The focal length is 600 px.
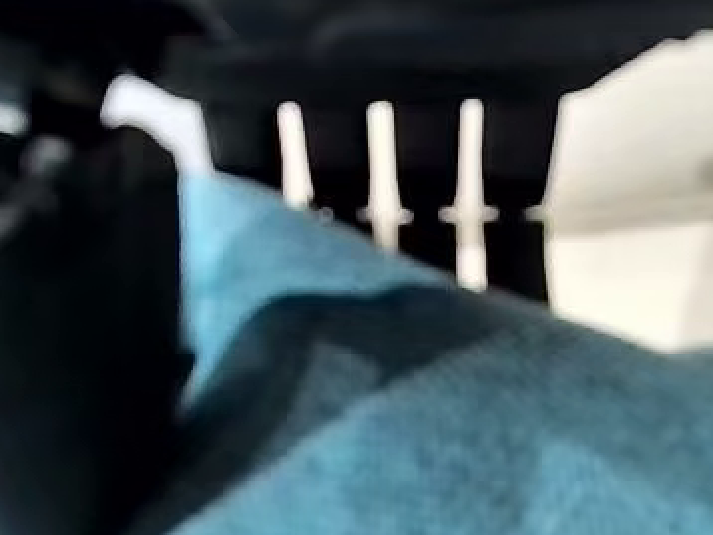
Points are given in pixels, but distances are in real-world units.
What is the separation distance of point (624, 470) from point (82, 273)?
6.0 cm

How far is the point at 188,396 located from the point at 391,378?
30 millimetres

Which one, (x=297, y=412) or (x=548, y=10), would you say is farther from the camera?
(x=297, y=412)

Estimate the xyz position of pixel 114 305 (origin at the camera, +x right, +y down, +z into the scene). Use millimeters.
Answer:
(-27, 4, 71)

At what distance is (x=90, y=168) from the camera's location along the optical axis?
0.209 ft

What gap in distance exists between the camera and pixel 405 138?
111 millimetres

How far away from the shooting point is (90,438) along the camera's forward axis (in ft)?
0.244

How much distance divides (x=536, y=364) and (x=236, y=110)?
0.068m

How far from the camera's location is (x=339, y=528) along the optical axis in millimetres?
70

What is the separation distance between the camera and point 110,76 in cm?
6.7

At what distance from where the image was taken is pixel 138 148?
6.8 cm

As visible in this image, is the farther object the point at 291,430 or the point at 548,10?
the point at 291,430

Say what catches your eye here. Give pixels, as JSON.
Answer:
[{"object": "cloth", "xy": [572, 516]}]

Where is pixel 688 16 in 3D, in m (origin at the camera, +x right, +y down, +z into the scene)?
(0.035, -0.026, 0.058)

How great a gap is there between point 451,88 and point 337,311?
0.120 feet

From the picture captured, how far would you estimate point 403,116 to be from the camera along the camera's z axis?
10.4cm

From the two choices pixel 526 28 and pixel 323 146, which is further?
pixel 323 146

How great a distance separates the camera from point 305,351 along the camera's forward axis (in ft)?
0.269
